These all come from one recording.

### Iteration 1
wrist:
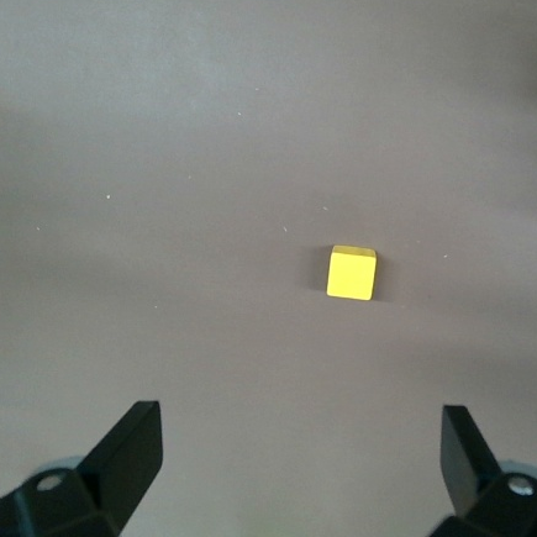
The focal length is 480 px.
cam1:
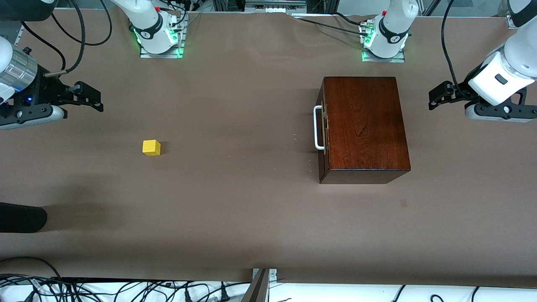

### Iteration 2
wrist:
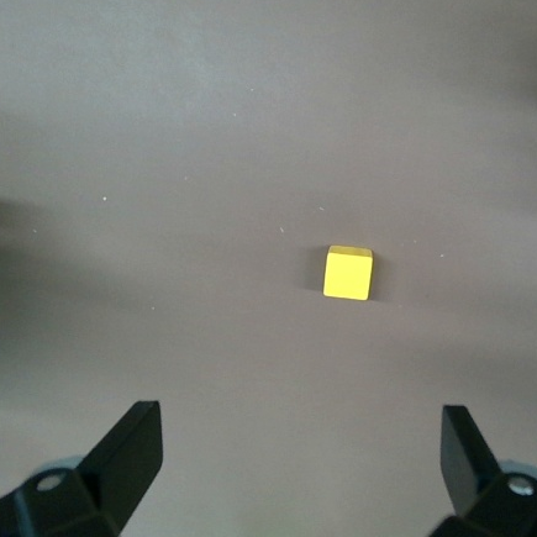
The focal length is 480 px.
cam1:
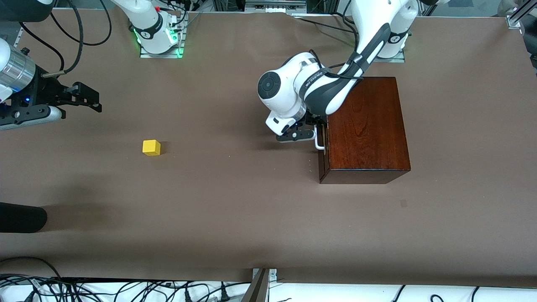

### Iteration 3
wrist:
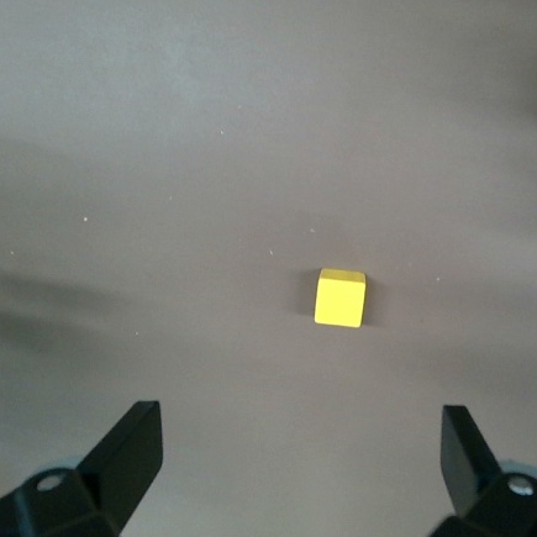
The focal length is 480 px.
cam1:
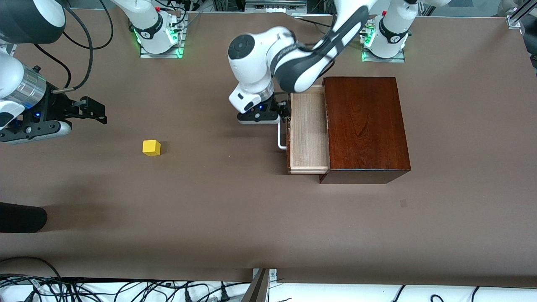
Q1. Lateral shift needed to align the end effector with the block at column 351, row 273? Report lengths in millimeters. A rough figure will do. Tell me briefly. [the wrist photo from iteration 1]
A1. Around 29 millimetres right.

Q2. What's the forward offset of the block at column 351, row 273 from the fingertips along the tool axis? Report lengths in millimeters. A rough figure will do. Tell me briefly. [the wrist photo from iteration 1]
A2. 363 millimetres ahead.

